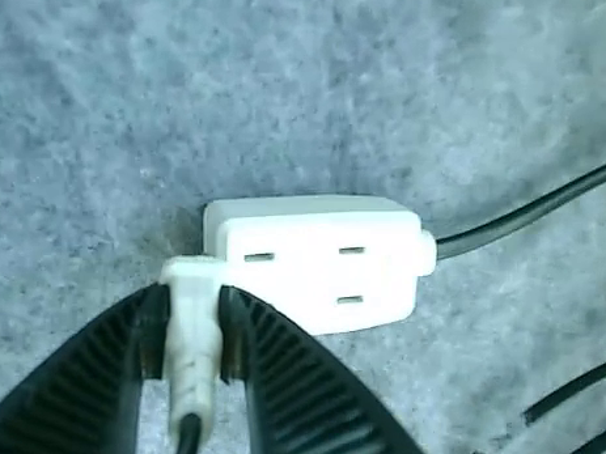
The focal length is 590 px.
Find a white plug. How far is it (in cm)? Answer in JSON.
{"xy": [335, 261], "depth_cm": 13.8}
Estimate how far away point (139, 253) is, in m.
0.144
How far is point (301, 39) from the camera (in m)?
0.141
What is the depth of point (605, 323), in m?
0.178
